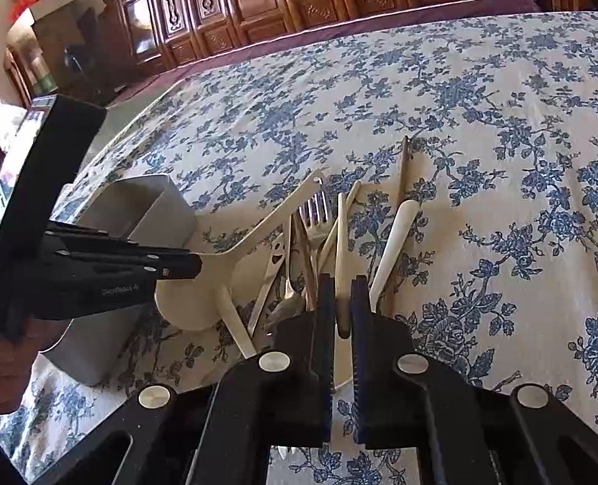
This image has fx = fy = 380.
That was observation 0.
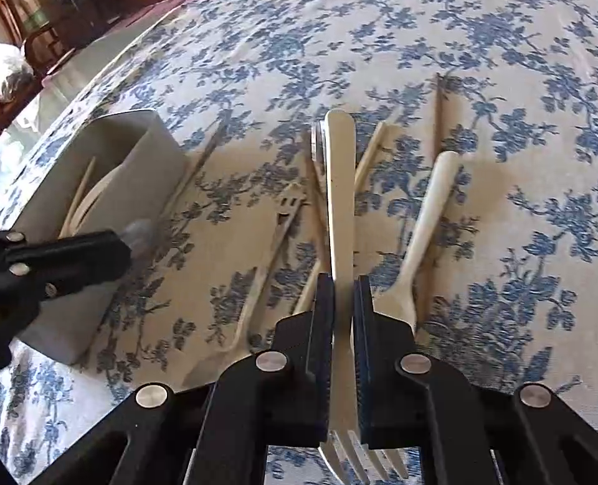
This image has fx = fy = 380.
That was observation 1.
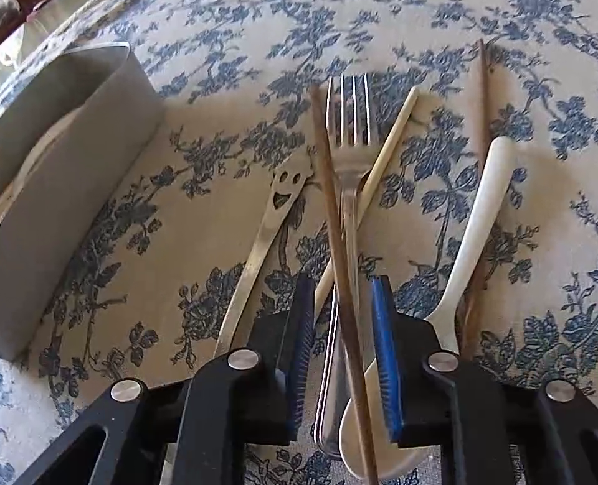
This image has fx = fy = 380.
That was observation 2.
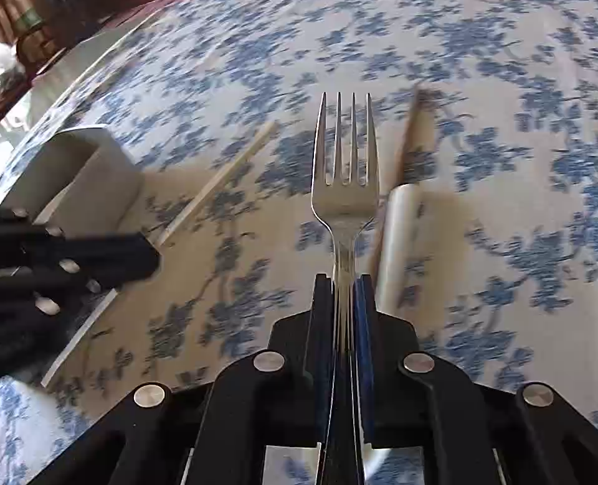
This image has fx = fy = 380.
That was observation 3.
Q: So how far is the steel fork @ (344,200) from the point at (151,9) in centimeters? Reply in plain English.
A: The Euclidean distance from the steel fork @ (344,200) to the point at (151,9) measures 154.7 cm.
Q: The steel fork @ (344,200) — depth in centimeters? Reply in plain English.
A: The camera's distance to the steel fork @ (344,200) comes out to 14.9 cm.
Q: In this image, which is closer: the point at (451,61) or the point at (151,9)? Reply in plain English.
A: Comparing the point at (451,61) with the point at (151,9), the nearer to the camera is the point at (451,61).
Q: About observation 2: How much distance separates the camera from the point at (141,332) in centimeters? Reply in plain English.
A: From the lens, the point at (141,332) is about 16.4 cm away.
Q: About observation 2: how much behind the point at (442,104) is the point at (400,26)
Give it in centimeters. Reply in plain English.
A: The point at (400,26) is more remote from the camera than the point at (442,104) by 4.6 cm.
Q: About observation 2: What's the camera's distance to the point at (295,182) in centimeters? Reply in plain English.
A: The depth at the point at (295,182) is 18.5 cm.
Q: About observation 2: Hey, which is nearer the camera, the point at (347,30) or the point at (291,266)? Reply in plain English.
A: For the point at (347,30) versus the point at (291,266), closer to the camera is the point at (291,266).
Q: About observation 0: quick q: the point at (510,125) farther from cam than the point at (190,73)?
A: no
